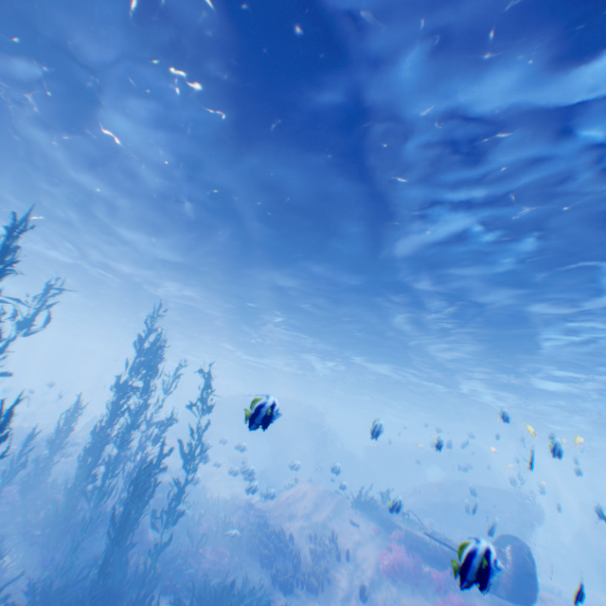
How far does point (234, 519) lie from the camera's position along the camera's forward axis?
15516 millimetres

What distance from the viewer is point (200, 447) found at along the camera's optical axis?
404 inches

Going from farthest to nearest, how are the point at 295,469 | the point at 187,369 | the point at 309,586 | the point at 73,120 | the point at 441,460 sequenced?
the point at 187,369
the point at 441,460
the point at 295,469
the point at 309,586
the point at 73,120

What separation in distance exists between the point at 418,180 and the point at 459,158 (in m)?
1.13

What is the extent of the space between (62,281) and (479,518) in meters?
38.2

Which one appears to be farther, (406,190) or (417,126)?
(406,190)

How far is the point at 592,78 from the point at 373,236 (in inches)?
248

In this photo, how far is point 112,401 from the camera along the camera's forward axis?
35.7 feet

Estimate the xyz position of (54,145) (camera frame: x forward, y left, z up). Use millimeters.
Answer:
(10586, 8684, 5508)

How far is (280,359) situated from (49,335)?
60322 mm

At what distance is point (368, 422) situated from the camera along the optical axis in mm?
71938

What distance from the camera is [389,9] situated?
537 cm

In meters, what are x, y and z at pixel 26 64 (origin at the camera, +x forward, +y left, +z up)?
(8.02, 7.31, 6.31)

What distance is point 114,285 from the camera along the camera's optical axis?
23188 millimetres

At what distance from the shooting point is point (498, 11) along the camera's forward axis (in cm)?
507

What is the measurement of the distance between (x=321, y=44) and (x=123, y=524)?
12003 millimetres

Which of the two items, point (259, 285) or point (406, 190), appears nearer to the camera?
point (406, 190)

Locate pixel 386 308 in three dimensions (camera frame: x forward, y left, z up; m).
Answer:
(15.87, -4.39, -0.27)

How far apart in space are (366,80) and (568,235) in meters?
7.39

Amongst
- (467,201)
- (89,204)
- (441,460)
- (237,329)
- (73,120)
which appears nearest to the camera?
(467,201)

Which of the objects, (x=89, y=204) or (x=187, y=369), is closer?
(x=89, y=204)

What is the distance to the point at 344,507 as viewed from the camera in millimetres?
15602

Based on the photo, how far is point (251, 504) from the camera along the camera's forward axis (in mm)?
15141
